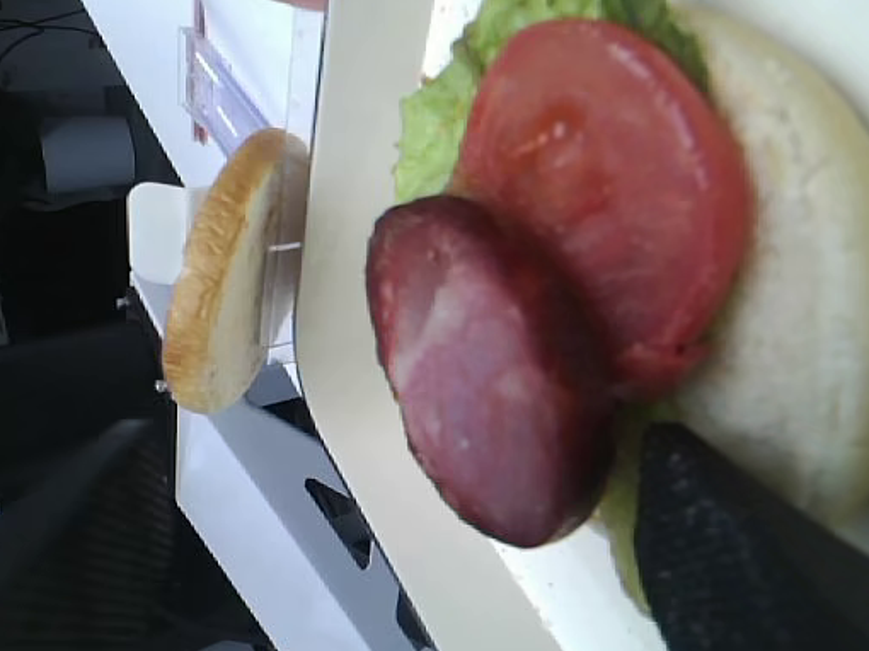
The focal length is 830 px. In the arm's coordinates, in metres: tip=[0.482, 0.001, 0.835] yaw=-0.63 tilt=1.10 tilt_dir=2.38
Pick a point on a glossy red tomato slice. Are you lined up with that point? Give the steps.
Glossy red tomato slice: pixel (593, 145)
Spot straight below the gripper: (501, 460)
Error right in the picture ≈ 0.001 m
Error up in the picture ≈ 0.048 m
Picture right, in the arm's axes = (cos(yaw), sin(yaw)) = (cos(-0.63), sin(-0.63)) = (0.808, -0.589)
Picture up, in the arm's axes = (-sin(yaw), cos(yaw)) = (0.589, 0.808)
Move = error right * picture right + error up * picture up = 0.001 * (0.808, -0.589) + 0.048 * (0.589, 0.808) = (0.029, 0.038) m
Target = tip + move = (0.482, 0.001) + (0.029, 0.038) = (0.511, 0.039) m
Distance to move = sqrt(0.029^2 + 0.038^2) = 0.048 m
Lined up (within 0.02 m)? 0.048 >= 0.02, so no
